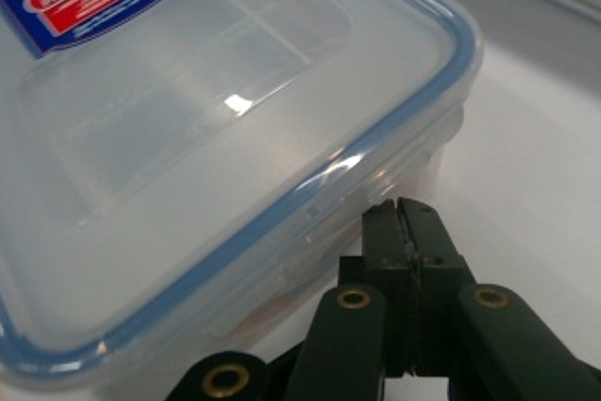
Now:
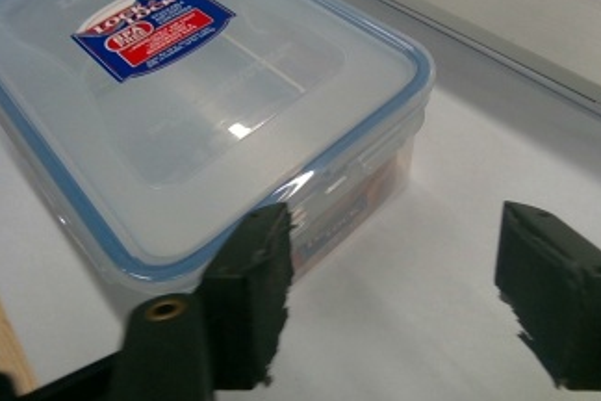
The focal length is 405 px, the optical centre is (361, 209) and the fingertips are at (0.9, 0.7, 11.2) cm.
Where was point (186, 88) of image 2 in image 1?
[149, 54]
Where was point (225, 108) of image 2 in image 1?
[206, 81]
